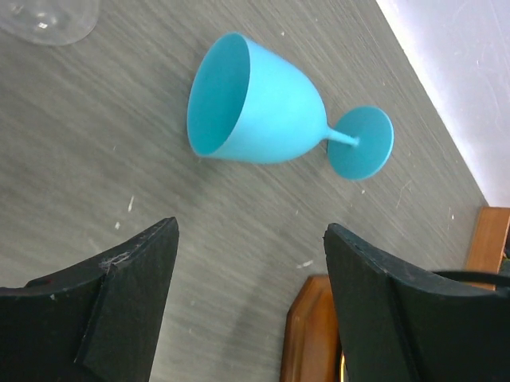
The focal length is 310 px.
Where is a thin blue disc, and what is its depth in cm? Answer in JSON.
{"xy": [358, 162], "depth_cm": 31.2}
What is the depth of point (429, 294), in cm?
6.4
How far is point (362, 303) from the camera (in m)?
0.10
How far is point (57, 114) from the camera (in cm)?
19.3
